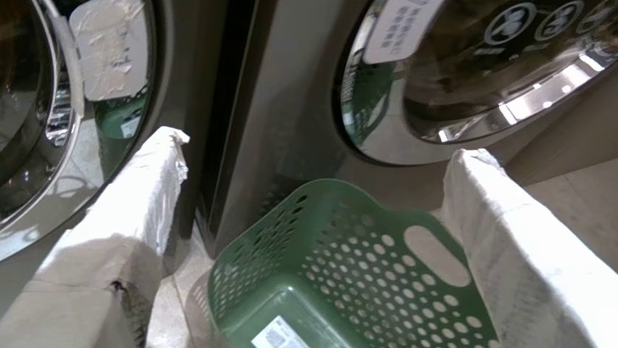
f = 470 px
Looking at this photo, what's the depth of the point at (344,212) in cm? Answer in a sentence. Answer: I'd say 67.4 cm.
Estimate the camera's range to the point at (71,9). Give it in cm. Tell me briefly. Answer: Roughly 27.0 cm.
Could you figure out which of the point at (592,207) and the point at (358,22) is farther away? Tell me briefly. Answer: Farther: the point at (592,207)
